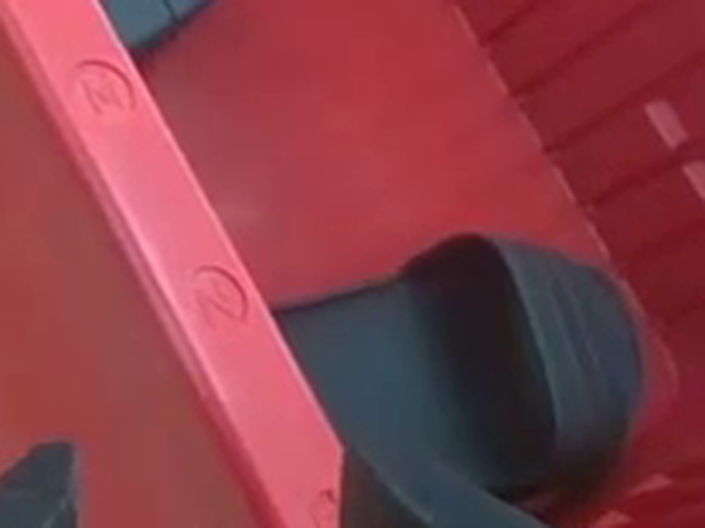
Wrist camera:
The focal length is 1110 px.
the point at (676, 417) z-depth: 21 inches
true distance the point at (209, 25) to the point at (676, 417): 11 inches
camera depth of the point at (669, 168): 22 inches
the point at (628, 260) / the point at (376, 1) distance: 7 inches
